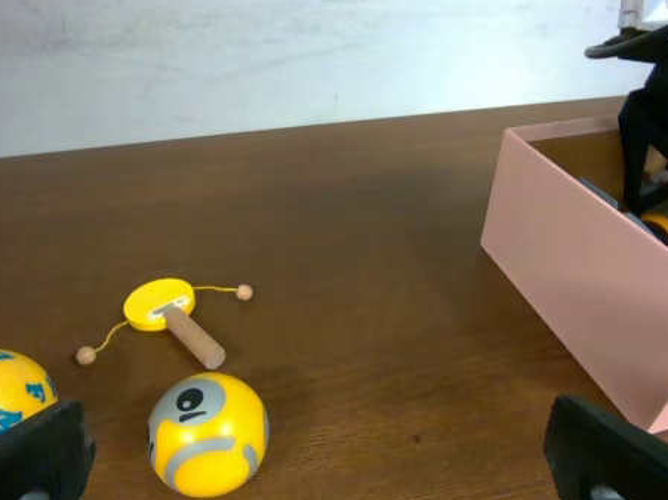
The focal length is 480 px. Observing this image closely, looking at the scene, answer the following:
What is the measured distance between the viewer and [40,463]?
78mm

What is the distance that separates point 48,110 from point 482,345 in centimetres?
52.6

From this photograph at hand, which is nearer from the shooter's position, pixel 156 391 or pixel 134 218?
pixel 156 391

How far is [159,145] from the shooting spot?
57.2cm

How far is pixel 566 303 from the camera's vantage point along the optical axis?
0.308 meters

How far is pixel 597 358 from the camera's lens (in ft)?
0.951

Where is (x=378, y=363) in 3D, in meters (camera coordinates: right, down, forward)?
(0.028, 0.072, 0.307)

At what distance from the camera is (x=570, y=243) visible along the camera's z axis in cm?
29.5

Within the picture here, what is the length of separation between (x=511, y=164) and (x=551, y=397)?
0.161 meters

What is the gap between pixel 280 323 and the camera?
1.105ft

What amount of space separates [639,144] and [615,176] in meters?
0.074

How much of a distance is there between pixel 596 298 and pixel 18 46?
0.584 m

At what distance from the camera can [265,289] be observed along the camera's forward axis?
14.35 inches

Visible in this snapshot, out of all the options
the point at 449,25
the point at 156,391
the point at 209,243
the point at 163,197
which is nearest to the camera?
the point at 156,391

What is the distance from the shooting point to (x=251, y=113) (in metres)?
0.591

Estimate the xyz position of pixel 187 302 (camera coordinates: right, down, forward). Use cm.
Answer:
(-10.4, 3.7, 33.9)

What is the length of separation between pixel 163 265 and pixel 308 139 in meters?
0.262

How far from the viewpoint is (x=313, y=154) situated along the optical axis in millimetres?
549

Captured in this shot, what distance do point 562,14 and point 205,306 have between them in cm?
57.3

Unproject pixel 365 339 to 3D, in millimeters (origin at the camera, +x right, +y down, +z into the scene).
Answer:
(21, 60, 324)

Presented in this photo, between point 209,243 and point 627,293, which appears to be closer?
point 627,293

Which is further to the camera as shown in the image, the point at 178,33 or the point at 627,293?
the point at 178,33

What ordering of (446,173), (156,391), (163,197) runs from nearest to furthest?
(156,391)
(163,197)
(446,173)
